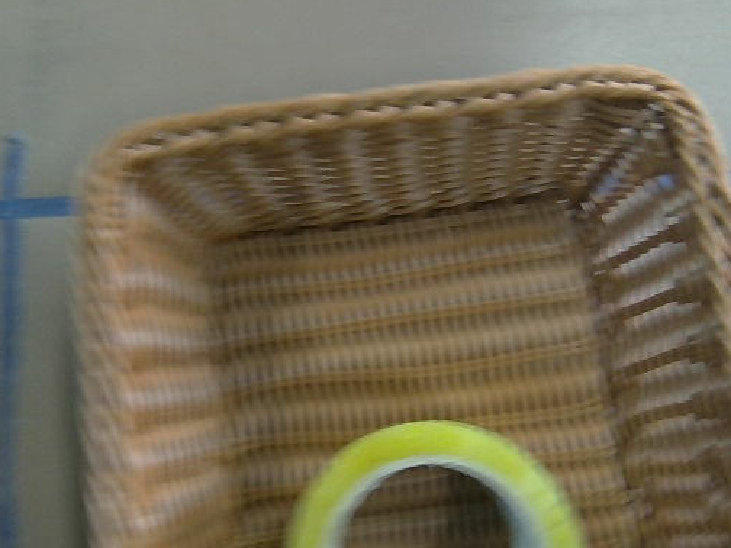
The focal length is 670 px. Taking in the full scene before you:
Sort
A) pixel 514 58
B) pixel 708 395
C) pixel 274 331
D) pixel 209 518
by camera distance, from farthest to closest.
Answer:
pixel 514 58
pixel 274 331
pixel 209 518
pixel 708 395

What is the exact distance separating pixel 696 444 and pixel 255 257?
0.200 m

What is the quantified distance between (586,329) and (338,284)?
0.114 metres

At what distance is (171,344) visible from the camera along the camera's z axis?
0.282 metres

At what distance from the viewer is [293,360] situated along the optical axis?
0.302 metres

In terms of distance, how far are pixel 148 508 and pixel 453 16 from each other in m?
0.268

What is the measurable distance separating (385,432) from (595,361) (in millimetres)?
102

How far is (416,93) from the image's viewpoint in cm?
25.9

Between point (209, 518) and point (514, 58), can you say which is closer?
point (209, 518)

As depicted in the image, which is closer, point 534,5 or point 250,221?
point 250,221

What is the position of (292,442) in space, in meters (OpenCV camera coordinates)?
(-0.032, 0.074, 0.295)

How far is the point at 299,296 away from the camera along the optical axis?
307mm

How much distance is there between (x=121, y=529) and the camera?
0.781 ft

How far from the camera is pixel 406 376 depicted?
0.989ft

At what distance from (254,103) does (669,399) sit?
0.761 feet

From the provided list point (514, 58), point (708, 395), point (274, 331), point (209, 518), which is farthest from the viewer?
point (514, 58)

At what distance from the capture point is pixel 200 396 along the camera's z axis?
0.960ft

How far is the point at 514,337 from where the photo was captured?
0.303m

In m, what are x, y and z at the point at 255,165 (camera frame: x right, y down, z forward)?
(-0.044, -0.044, 0.275)

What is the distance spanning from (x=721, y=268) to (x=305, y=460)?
183mm

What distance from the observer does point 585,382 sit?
11.81 inches

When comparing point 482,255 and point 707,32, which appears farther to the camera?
point 707,32

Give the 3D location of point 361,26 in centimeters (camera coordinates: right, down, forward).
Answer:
(-0.2, -12.4, 34.4)
